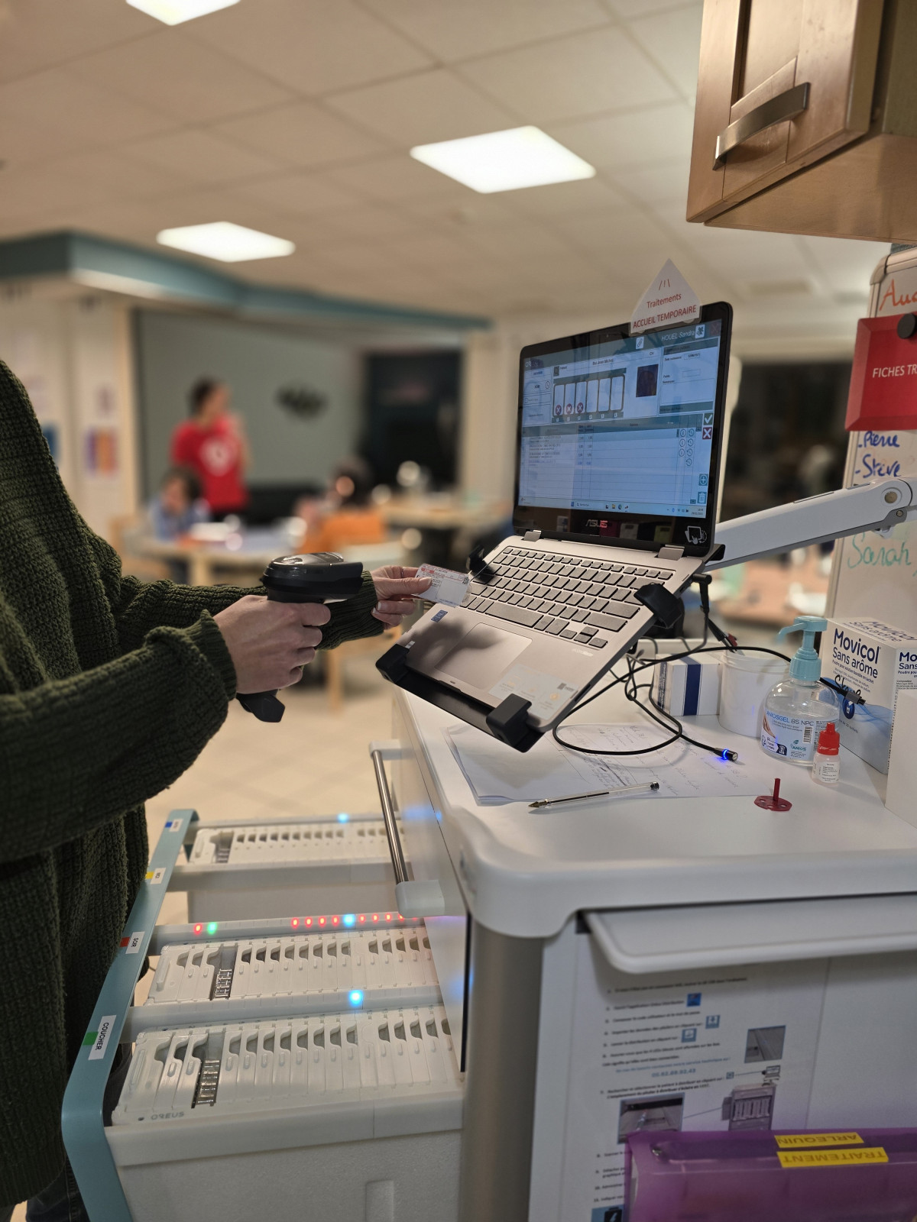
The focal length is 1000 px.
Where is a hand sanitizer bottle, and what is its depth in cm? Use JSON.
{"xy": [798, 700], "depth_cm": 98.5}
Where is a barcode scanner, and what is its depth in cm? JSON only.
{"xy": [302, 589], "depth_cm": 90.1}
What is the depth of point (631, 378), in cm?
98.0
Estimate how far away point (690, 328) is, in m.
0.910
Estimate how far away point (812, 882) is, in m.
0.766
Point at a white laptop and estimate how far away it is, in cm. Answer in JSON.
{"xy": [584, 525], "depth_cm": 105.1}
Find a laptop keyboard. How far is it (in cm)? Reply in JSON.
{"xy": [562, 594], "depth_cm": 98.2}
